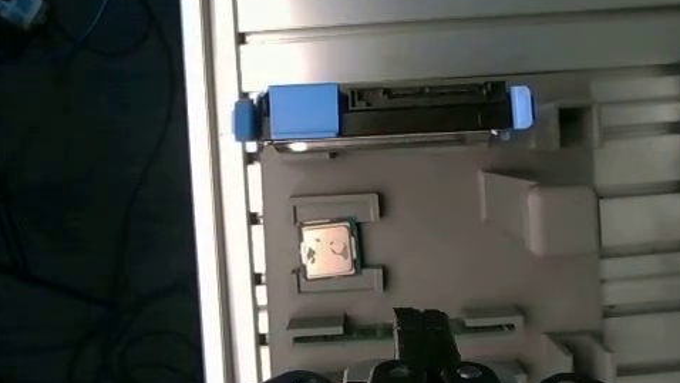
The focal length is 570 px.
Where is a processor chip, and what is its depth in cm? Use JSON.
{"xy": [329, 242], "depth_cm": 35.0}
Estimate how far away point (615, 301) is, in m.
0.37
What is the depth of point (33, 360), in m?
1.16
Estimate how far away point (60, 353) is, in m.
1.16
